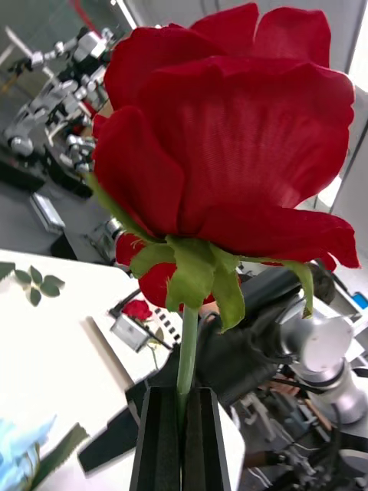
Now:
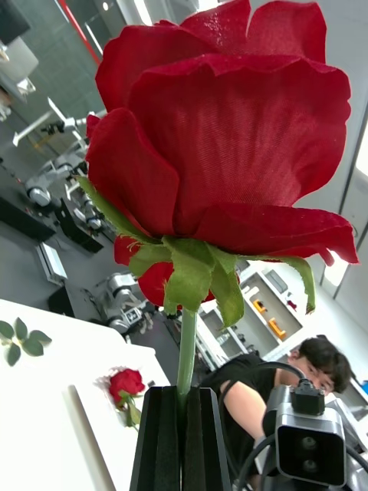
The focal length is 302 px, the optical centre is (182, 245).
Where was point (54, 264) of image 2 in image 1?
[50, 213]
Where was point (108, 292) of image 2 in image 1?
[107, 235]
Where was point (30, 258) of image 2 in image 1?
[25, 211]
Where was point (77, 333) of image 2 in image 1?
[85, 274]
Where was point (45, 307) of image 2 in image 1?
[49, 254]
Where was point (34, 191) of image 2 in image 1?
[15, 140]
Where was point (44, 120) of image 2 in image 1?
[7, 56]
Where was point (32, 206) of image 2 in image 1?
[16, 157]
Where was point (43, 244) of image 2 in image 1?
[35, 195]
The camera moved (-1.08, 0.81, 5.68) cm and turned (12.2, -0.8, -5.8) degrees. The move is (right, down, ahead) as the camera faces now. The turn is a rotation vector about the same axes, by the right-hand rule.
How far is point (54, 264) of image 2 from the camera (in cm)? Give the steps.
Same point in image 1: (50, 213)
Lens distortion: small
Corrected for the turn = (50, 213) rotated by (-12.2, 0.8, 5.8) degrees = (56, 265)
Shift in x = 56 − 54 = 2 px, too small to triangulate
Depth ≈ 259.8 cm
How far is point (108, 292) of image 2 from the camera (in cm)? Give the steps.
Same point in image 1: (107, 235)
Lens distortion: small
Corrected for the turn = (107, 235) rotated by (-12.2, 0.8, 5.8) degrees = (109, 292)
Shift in x = 109 − 108 = 1 px, too small to triangulate
Depth ≈ 218.7 cm
